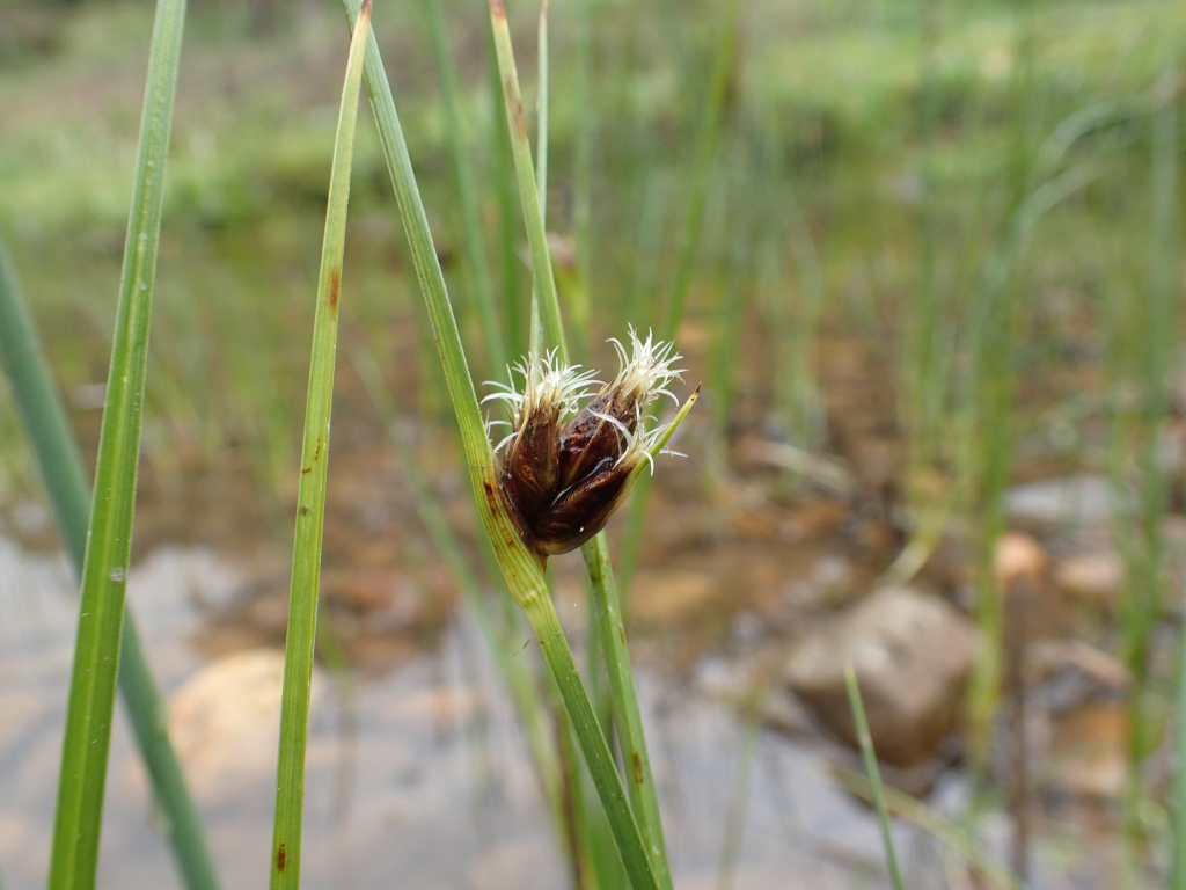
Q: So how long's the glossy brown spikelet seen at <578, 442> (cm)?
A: 1.1 cm
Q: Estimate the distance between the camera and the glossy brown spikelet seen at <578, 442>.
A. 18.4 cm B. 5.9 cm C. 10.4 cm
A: B
